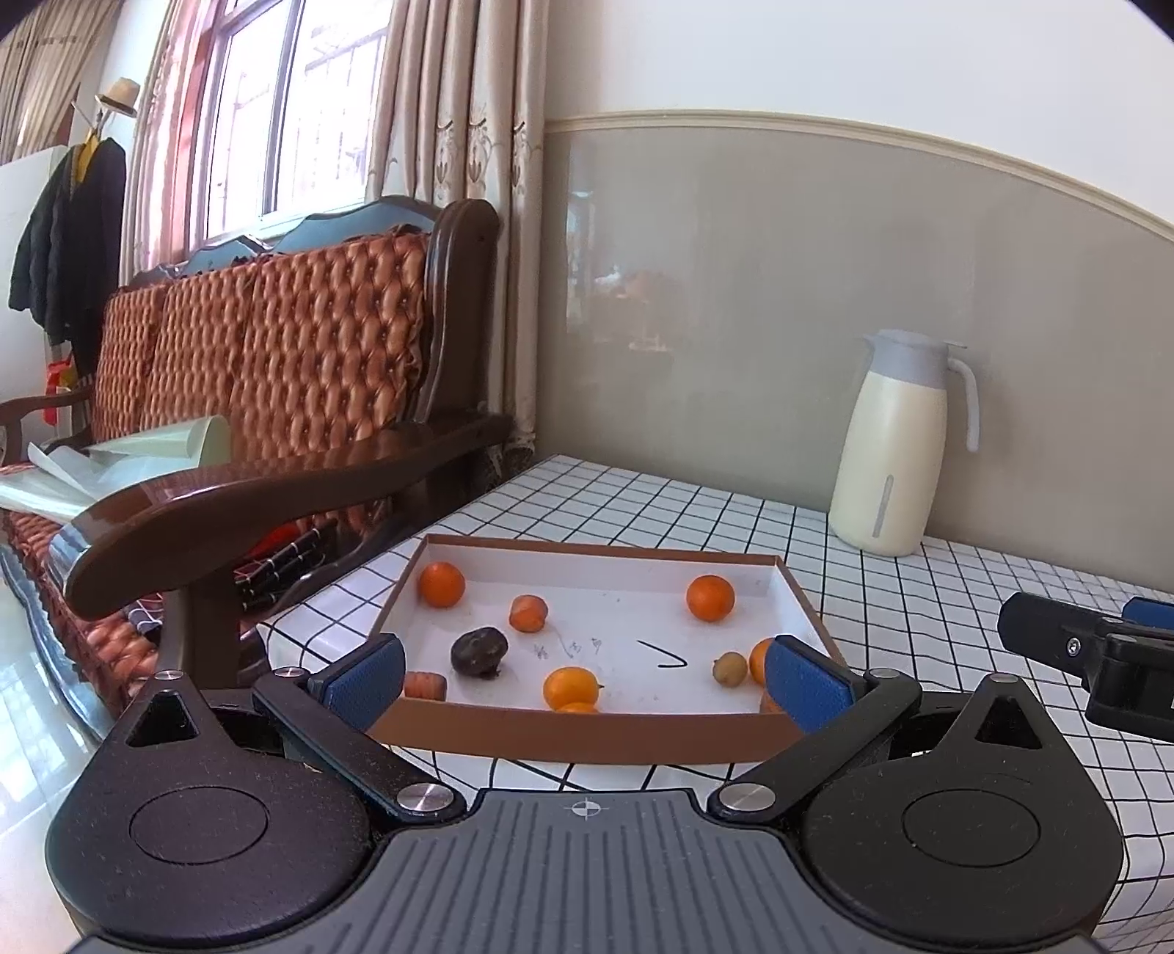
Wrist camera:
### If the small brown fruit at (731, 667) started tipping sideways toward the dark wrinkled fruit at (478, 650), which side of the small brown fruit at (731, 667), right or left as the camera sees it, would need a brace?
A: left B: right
A

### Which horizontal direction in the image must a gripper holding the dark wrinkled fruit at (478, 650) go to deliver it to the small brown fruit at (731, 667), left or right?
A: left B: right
B

